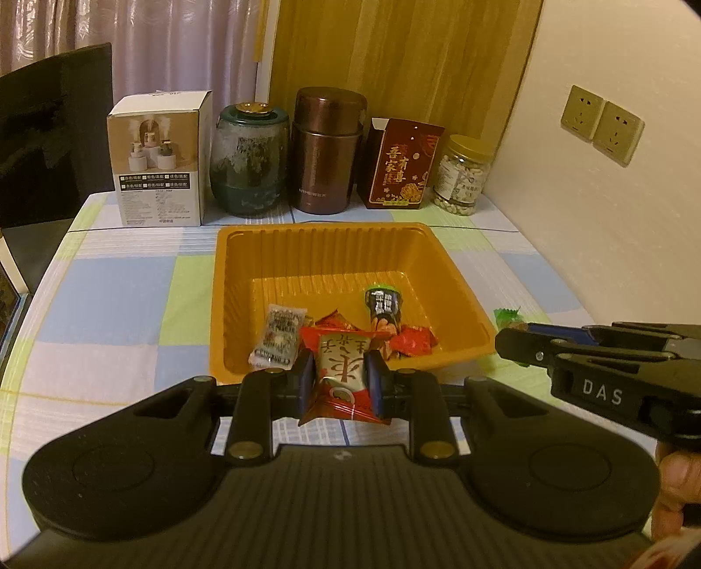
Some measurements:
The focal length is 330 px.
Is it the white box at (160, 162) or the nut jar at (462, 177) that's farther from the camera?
The nut jar.
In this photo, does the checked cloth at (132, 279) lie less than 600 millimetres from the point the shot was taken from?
Yes.
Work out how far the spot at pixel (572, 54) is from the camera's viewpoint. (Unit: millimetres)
About 388 millimetres.
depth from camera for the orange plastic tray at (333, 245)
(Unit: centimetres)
About 40.8 centimetres.
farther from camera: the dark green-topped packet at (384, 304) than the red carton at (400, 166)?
No.
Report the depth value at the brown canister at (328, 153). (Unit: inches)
About 18.4 inches.
